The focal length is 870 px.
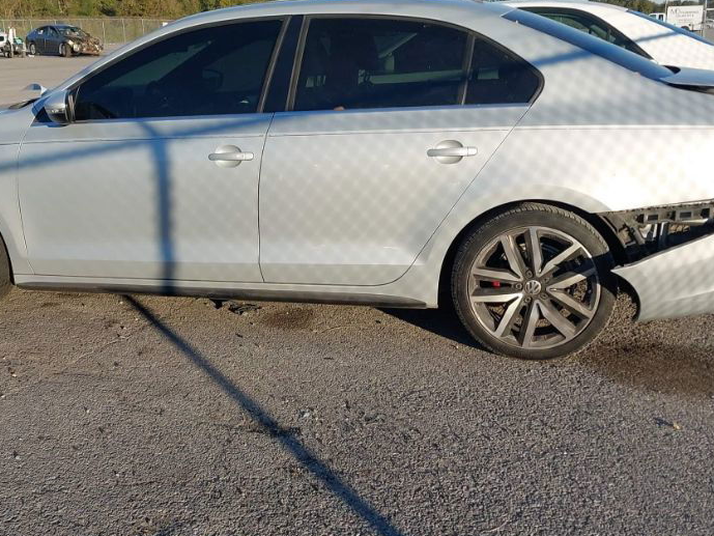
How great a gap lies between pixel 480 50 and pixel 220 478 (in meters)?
2.36

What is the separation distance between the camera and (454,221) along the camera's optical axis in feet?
13.6

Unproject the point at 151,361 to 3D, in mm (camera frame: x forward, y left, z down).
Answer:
(4372, 1042, 473)

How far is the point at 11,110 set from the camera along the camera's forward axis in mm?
4851

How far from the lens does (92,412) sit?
3.85 meters

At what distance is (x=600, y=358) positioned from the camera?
14.5 feet

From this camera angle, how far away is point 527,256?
4.19 metres

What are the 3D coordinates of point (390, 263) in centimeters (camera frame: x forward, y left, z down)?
(427, -16, -2)

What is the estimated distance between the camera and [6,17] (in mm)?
64777

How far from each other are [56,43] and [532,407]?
43.6 m

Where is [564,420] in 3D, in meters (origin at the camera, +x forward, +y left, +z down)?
(3.79, -0.88, 0.65)

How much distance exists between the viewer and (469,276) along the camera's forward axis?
421 centimetres

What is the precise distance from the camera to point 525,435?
12.0 ft

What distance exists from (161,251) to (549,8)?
222 inches

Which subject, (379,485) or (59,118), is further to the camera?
(59,118)

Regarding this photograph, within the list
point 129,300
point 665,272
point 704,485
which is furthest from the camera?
point 129,300

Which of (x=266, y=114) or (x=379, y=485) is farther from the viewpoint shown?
(x=266, y=114)

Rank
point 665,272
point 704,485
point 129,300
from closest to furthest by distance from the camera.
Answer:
point 704,485
point 665,272
point 129,300

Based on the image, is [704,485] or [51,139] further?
[51,139]

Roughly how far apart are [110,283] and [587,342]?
8.16ft

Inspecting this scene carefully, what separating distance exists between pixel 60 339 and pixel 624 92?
10.4 ft

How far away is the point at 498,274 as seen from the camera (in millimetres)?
4208

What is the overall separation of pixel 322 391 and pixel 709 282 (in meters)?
1.85
